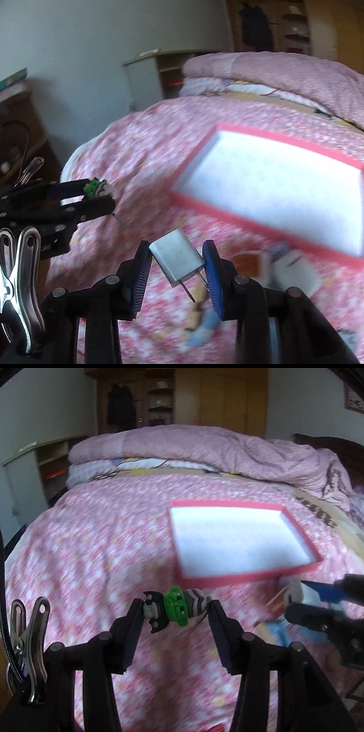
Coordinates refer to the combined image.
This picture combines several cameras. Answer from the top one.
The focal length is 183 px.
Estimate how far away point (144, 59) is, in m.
1.128
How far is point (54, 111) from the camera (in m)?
0.994
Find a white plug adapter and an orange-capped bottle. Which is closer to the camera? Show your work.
White plug adapter: pixel (178, 259), depth ≈ 10.5 cm
Orange-capped bottle: pixel (249, 262), depth ≈ 14.7 cm
Depths: 10.5 < 14.7
Closer: white plug adapter
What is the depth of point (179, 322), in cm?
15.6
